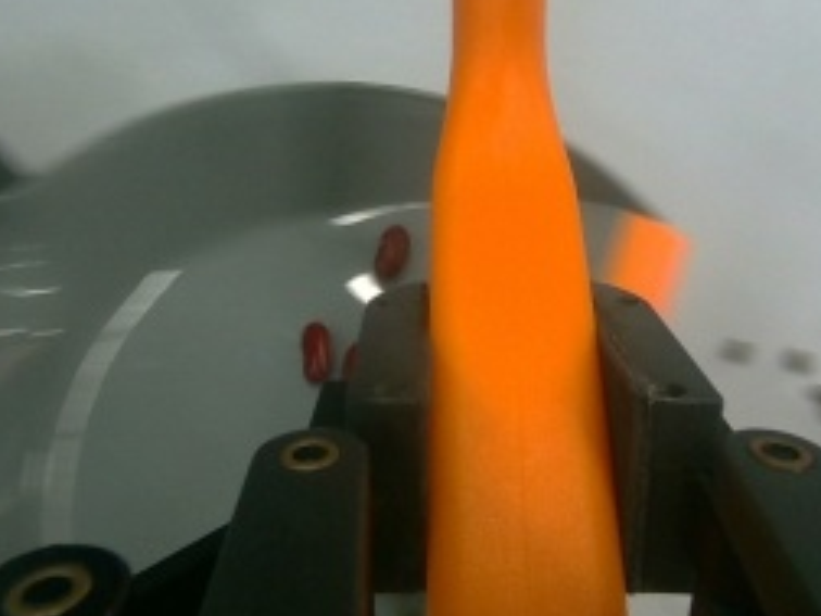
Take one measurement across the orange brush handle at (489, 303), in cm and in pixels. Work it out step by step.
Physical span ≈ 2.1 cm
Edges: (431, 303), (591, 303)
Apparent span = 591 − 431 = 160 px
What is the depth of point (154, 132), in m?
0.184
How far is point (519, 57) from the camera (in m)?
0.120
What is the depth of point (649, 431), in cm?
7.5
